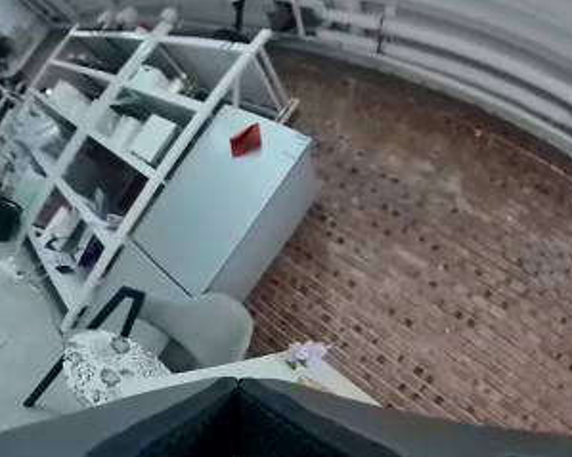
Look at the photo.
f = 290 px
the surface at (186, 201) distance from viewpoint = 131 centimetres
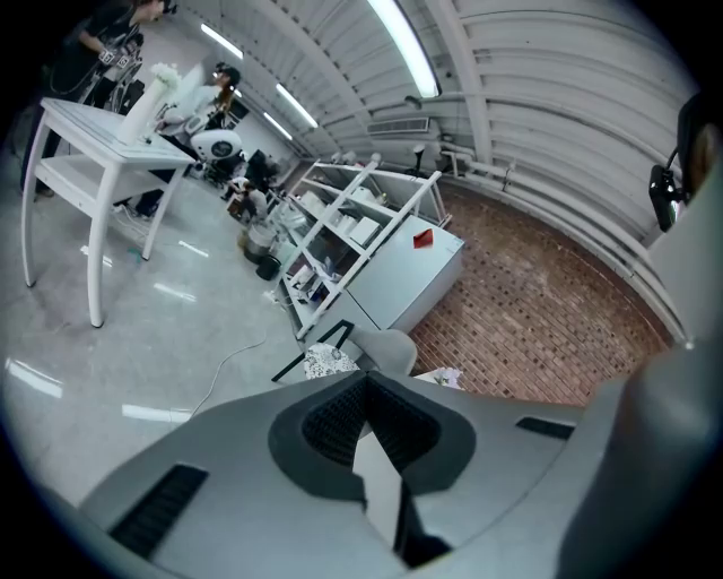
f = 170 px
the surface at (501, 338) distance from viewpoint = 122 centimetres
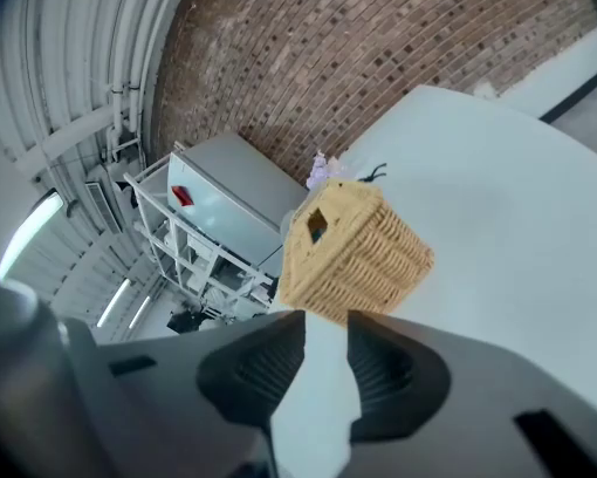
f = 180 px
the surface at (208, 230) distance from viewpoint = 128 centimetres
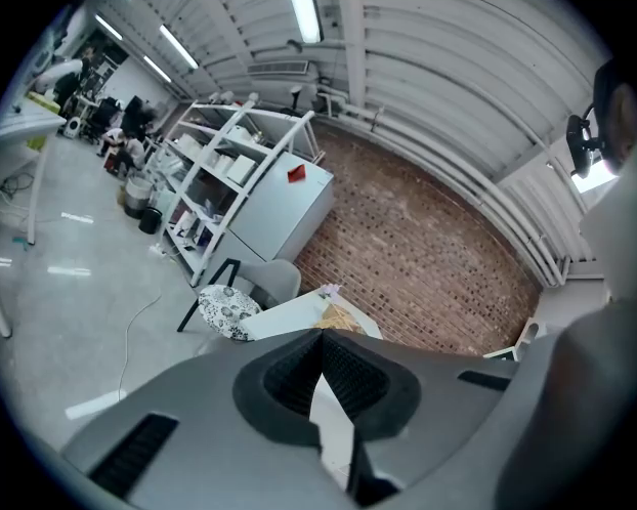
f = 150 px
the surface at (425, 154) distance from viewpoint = 132 centimetres
